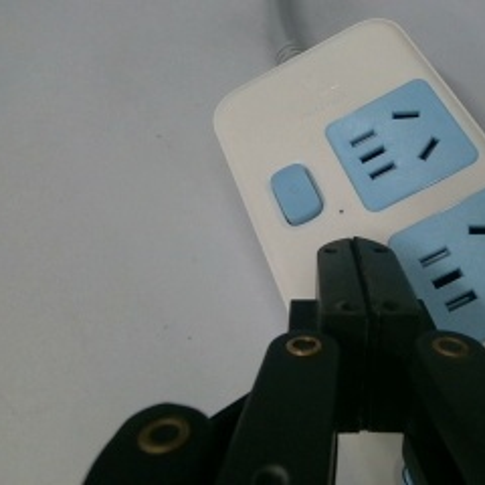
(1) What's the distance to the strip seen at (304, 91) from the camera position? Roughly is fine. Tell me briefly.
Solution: 141 millimeters.
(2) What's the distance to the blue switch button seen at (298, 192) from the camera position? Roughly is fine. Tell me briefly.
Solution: 126 millimeters.
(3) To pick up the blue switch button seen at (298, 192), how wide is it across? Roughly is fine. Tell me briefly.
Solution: It's about 12 millimeters across.
